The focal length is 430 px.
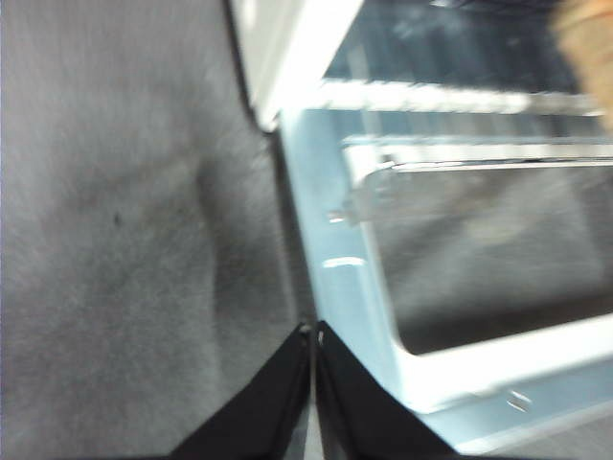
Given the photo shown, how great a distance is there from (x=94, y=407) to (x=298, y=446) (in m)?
0.12

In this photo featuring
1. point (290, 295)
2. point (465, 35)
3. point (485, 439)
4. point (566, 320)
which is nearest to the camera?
point (485, 439)

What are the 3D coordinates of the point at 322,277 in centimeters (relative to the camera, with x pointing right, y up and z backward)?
(0.4, -2.0, -18.3)

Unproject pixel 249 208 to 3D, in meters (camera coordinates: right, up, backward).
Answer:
(-0.034, 0.012, -0.228)

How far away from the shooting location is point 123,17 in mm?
244

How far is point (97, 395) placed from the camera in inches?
6.95

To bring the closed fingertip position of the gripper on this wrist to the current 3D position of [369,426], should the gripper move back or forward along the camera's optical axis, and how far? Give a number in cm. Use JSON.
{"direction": "back", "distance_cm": 5.2}

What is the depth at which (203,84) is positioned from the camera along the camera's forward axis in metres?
0.24

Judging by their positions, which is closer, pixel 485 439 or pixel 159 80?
pixel 485 439

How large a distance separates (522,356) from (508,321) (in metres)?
0.05

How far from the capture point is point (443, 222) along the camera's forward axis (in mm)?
267

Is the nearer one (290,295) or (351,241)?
(351,241)

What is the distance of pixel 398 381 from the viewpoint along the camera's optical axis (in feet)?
0.59

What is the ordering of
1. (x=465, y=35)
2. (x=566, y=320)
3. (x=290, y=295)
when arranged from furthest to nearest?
1. (x=465, y=35)
2. (x=566, y=320)
3. (x=290, y=295)

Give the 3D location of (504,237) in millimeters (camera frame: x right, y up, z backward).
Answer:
(122, -4, -279)

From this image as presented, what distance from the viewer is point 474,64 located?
0.973 ft

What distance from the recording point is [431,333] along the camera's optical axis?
23.7cm

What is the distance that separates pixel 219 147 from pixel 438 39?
0.17 metres

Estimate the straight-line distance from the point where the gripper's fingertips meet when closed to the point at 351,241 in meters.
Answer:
0.08

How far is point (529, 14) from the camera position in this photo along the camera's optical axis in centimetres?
33.8

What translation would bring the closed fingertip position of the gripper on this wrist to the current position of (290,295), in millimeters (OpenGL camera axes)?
(-13, -3, -96)

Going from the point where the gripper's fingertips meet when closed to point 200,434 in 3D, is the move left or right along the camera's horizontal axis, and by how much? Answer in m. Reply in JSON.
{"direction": "left", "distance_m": 0.020}

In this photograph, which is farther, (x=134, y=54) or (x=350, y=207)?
(x=134, y=54)

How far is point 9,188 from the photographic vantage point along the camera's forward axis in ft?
0.63

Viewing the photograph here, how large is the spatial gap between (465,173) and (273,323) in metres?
0.17

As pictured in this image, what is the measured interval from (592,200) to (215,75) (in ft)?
0.91

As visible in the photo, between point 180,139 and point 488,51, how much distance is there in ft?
0.73
